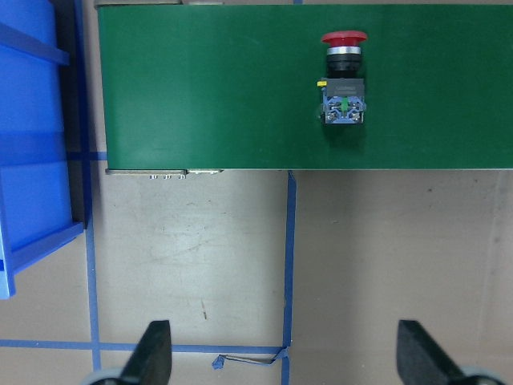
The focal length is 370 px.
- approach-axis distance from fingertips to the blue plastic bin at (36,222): 205 mm
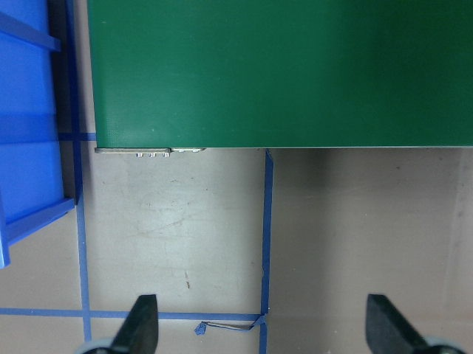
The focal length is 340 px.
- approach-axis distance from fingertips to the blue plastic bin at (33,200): 206 mm
